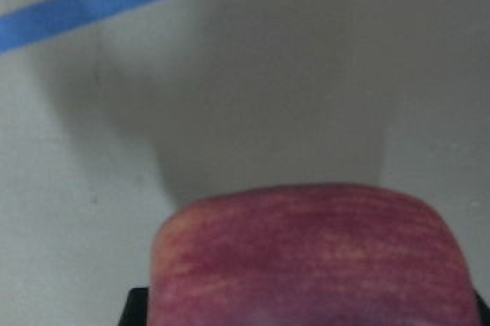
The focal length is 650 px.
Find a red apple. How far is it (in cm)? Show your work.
Position in the image: (307, 301)
Edges: (150, 301), (475, 301)
Apparent size = 475 − 150 = 325 px
True size ≈ 6.6 cm
Depth = focal length × true size ÷ apparent size = 650 × 6.6 ÷ 325 = 13.2 cm
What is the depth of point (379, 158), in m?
0.182
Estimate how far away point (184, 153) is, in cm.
17.8
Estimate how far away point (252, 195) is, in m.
0.146
